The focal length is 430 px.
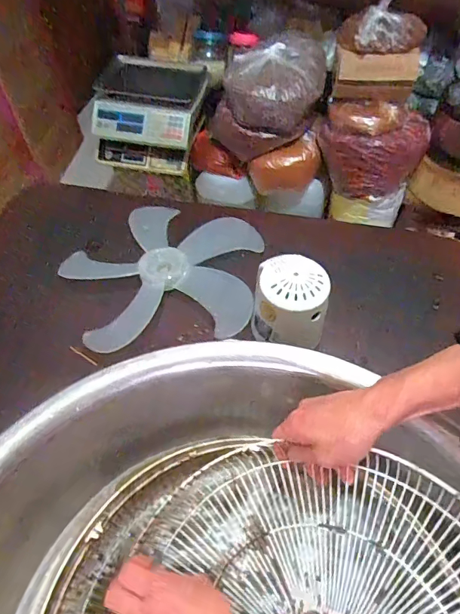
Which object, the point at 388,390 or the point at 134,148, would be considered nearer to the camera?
the point at 388,390

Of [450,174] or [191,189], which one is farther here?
[191,189]

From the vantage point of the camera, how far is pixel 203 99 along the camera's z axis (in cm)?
124.9

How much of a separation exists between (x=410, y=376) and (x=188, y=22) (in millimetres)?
1410

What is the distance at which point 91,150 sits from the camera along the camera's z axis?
1.446 metres

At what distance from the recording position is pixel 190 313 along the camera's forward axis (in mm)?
722

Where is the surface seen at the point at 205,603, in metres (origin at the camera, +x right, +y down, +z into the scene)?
(-0.024, 0.294, 0.428)

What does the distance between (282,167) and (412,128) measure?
37.5 cm

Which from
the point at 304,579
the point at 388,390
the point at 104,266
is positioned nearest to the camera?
the point at 388,390

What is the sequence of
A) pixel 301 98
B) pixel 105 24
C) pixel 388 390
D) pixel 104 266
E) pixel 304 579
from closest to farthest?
1. pixel 388 390
2. pixel 304 579
3. pixel 104 266
4. pixel 301 98
5. pixel 105 24

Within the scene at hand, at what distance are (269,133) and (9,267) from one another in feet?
2.769

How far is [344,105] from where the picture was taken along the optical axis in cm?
119.4

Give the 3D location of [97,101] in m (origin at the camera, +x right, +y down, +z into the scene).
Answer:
(-0.409, -0.635, 1.334)

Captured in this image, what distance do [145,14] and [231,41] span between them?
0.913 ft

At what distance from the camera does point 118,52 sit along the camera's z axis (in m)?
1.370

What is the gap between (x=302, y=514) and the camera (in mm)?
482

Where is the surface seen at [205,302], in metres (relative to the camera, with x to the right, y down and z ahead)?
(-0.041, -0.007, 0.724)

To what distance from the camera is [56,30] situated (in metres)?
1.313

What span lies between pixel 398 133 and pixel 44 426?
3.839 ft

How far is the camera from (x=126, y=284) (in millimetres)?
753

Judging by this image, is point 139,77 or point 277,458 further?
point 139,77

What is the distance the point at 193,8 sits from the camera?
4.429 feet

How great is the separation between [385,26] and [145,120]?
711 mm
